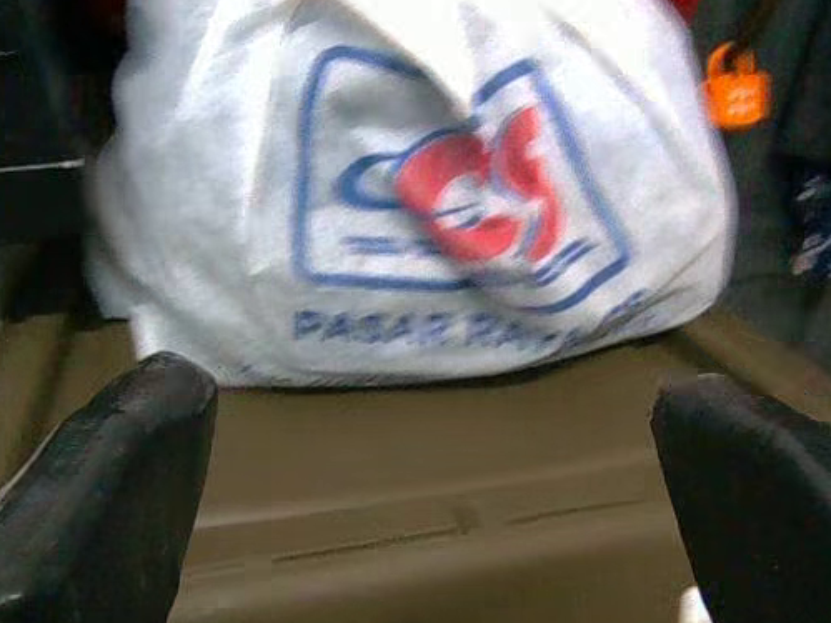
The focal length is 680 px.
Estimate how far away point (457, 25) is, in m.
0.258
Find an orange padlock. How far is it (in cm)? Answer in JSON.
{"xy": [738, 94], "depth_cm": 68.0}
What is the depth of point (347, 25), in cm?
26.2
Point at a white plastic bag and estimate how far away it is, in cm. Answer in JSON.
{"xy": [390, 175], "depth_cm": 27.9}
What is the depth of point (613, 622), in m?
0.236
